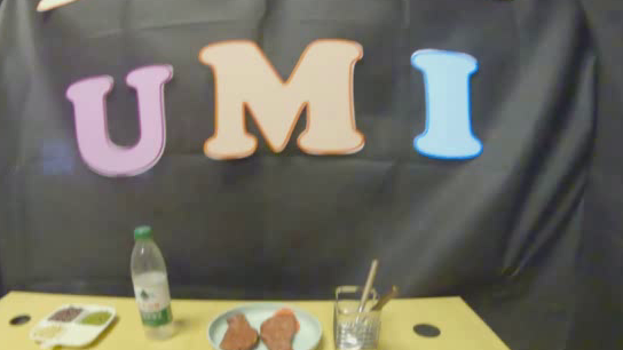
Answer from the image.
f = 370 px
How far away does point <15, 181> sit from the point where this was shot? 82.2cm
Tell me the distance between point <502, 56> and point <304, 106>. 55.0cm
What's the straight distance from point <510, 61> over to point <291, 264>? 84.8cm
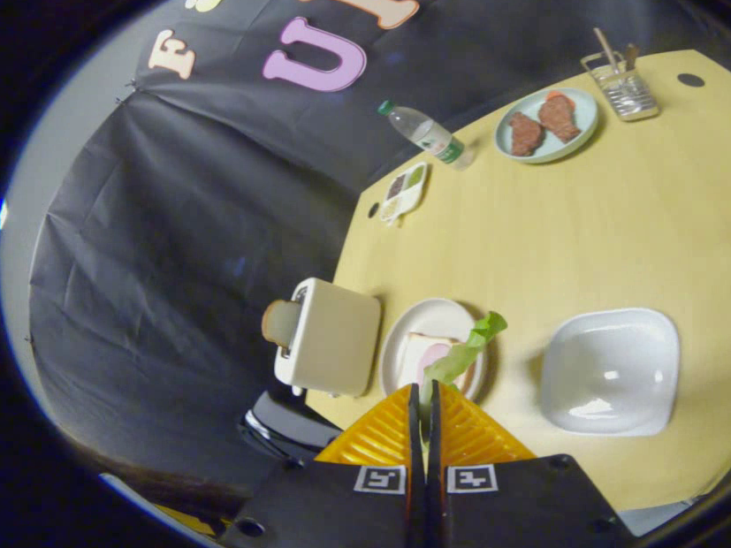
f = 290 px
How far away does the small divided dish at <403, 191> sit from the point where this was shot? 69.6cm
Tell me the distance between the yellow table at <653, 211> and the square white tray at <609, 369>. 21.2cm
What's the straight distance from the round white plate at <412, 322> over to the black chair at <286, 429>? 65.1cm
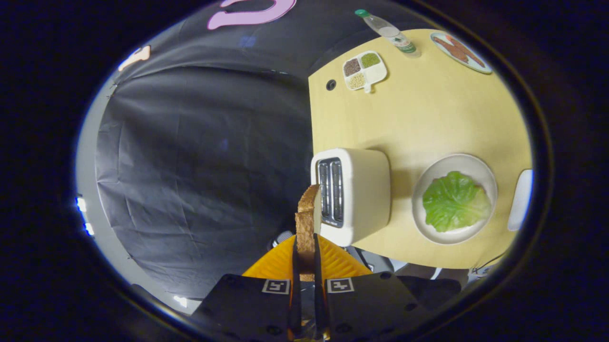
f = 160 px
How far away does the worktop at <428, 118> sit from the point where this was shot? 25.7cm
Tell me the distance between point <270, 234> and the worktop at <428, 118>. 95.5cm
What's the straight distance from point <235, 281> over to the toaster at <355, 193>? 24.4cm
